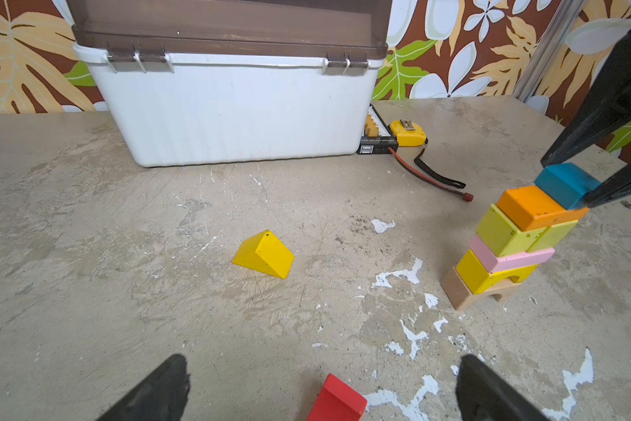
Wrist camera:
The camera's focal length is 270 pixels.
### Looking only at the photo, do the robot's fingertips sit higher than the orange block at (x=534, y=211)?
nope

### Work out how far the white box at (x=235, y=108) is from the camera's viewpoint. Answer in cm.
32.6

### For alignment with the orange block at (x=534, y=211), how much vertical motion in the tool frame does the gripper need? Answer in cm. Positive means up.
0.6

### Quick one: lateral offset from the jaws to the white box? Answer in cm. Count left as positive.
9.8

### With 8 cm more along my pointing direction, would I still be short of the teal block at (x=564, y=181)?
yep

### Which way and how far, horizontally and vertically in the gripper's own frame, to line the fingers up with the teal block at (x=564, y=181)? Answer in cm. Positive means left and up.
[-17.2, 2.2]

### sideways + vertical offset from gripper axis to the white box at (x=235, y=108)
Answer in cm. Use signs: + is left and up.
[9.8, 4.9]

